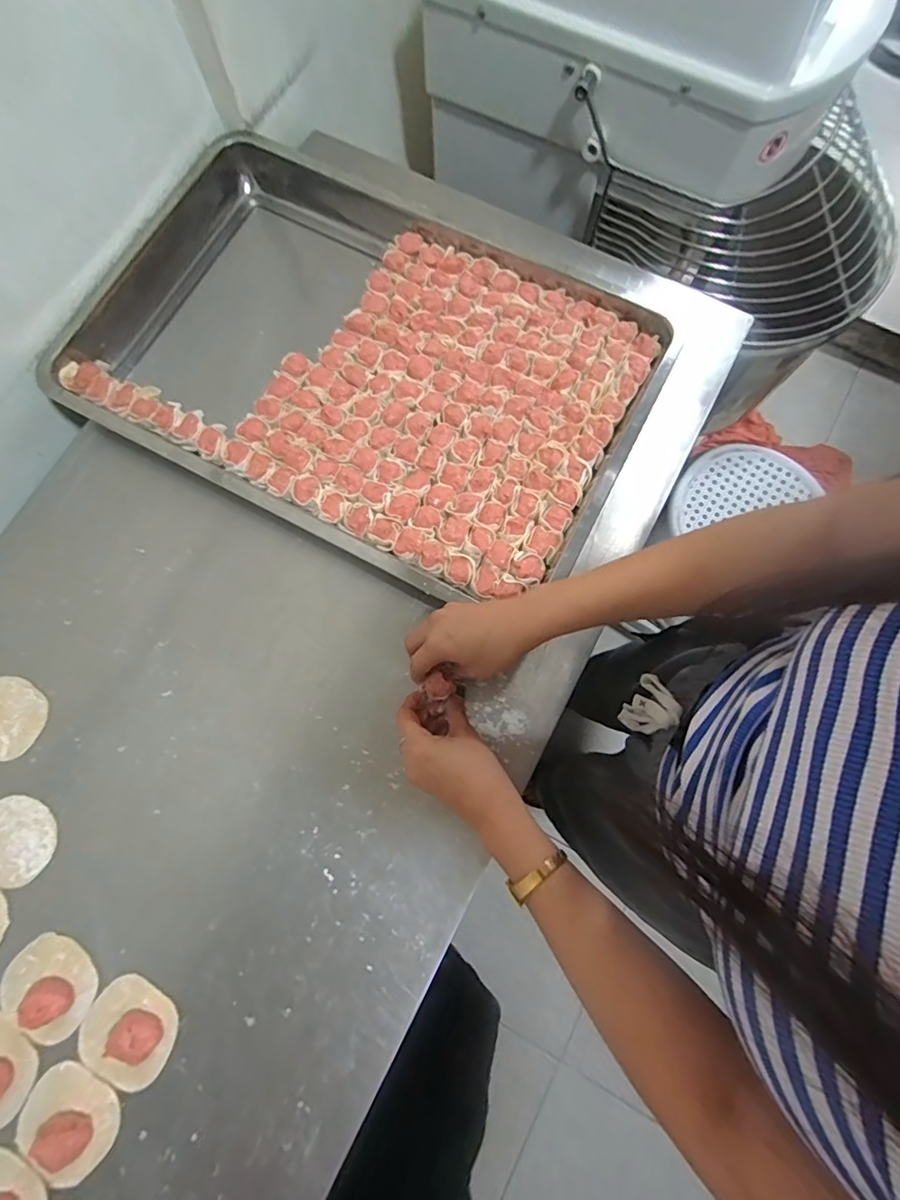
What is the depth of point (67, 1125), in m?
0.41
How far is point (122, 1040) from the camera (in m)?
0.42
